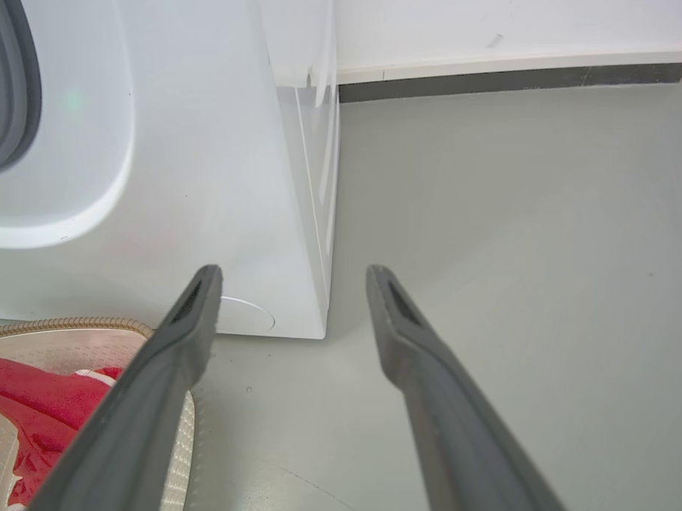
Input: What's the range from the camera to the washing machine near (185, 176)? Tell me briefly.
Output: That's 243 mm.
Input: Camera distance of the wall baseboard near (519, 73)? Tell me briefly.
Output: I'd say 783 mm.
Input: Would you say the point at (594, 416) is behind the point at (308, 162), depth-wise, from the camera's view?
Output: Yes
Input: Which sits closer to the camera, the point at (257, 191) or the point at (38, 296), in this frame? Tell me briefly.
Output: The point at (257, 191) is closer.
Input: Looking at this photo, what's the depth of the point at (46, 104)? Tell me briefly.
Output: Maybe 219 mm.
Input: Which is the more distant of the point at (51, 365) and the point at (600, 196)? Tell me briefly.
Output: The point at (600, 196) sits farther back.
